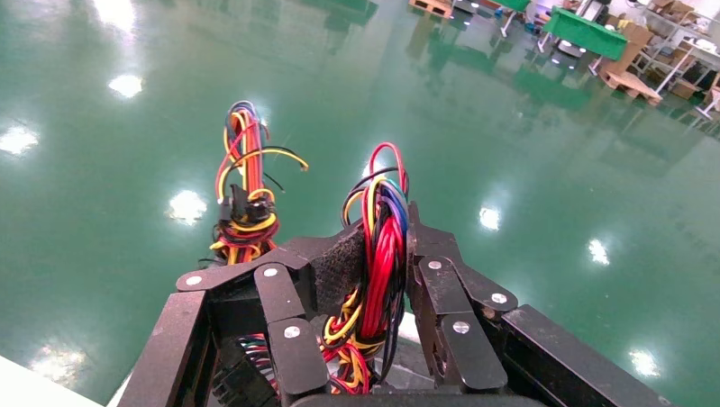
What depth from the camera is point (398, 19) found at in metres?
3.81

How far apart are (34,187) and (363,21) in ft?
9.50

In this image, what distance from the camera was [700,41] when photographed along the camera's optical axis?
13.961 ft

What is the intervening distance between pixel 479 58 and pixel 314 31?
1.60 m

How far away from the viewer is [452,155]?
92.66 inches

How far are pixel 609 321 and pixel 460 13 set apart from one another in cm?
390.5

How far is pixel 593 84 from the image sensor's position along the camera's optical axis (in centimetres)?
406.8

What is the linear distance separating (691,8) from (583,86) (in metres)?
1.73

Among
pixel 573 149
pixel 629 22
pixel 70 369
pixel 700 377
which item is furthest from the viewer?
pixel 629 22

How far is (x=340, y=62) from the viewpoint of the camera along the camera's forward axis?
2818mm

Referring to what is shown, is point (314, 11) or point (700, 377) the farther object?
point (314, 11)

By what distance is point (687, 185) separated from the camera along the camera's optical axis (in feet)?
9.67

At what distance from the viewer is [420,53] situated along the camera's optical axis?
335.0cm

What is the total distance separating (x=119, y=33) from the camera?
2305 mm

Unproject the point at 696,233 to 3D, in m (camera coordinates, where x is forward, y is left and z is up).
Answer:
(2.475, -2.176, -0.196)

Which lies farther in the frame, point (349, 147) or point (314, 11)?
point (314, 11)

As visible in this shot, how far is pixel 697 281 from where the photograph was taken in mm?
2116

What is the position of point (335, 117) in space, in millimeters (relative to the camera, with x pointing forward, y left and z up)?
(2299, 141, 500)

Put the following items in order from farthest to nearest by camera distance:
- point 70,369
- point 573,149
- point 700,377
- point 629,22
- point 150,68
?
1. point 629,22
2. point 573,149
3. point 150,68
4. point 700,377
5. point 70,369

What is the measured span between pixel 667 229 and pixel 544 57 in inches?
99.91

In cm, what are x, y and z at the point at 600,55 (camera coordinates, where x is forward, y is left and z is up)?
(451.7, -280.7, 173.1)

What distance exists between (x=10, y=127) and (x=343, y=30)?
7.785 ft

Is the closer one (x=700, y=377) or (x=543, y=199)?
(x=700, y=377)
